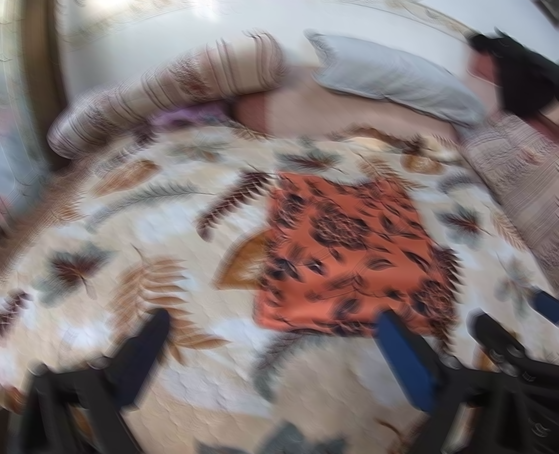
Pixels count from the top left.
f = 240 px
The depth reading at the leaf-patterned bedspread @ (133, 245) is 32.5cm.
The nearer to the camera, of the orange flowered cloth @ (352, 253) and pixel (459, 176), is the orange flowered cloth @ (352, 253).
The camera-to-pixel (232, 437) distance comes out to 15.7cm.
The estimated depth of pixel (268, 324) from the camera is 23.8cm.
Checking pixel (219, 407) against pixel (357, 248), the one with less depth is pixel (219, 407).
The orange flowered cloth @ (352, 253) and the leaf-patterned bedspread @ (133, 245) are 31.2cm apart.
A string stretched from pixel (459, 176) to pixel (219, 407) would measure 75.0cm.
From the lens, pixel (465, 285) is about 29.6cm away.
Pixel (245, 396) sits 18.8cm from the camera.
